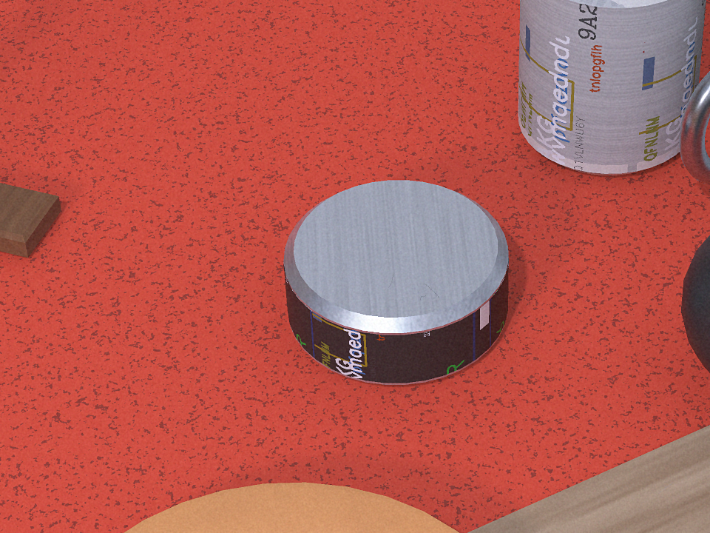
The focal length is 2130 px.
camera to the can located at (396,282) distance pls
Give it in mm.
Answer: Roughly 788 mm.
What's the camera depth reading for pixel (655,78)? Give it in mm.
Answer: Approximately 843 mm.
Please tell me the depth of pixel (608,157) as seen from the camera. Give it in mm.
Answer: It's roughly 867 mm from the lens.
distance from the can located at (396,282) to pixel (362,362)? Give it in mm.
Answer: Straight line: 32 mm.
